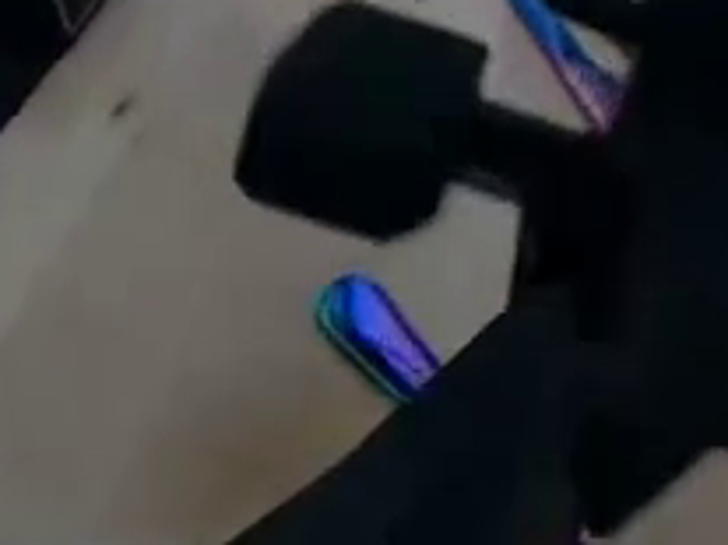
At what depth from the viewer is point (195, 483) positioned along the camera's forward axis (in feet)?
0.99

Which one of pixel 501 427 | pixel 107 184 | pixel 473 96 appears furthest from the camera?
pixel 107 184

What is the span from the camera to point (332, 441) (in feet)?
1.02

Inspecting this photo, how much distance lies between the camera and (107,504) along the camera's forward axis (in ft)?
0.97

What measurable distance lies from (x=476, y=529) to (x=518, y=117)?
171mm

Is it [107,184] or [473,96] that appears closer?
[473,96]

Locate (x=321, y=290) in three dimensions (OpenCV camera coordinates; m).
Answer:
(-0.011, 0.004, 0.330)

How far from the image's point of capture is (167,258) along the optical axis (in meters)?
0.33

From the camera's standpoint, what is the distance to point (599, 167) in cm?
21.1

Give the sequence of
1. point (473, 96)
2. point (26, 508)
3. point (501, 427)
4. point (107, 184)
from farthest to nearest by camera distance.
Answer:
point (107, 184) > point (26, 508) > point (473, 96) > point (501, 427)

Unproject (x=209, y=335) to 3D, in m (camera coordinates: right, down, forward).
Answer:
(-0.040, 0.016, 0.320)

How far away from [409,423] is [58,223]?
267mm

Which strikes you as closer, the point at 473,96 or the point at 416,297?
the point at 473,96

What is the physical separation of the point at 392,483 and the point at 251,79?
0.30 m

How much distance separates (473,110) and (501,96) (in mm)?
156

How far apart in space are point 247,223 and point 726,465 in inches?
6.03

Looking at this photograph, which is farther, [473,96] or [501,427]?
[473,96]

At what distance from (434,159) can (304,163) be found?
0.080ft

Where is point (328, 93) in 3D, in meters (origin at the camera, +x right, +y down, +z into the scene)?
(-0.006, -0.034, 0.216)

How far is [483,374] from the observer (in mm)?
85

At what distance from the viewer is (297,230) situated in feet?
1.11

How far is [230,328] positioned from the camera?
322mm

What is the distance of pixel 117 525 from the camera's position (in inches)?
11.59
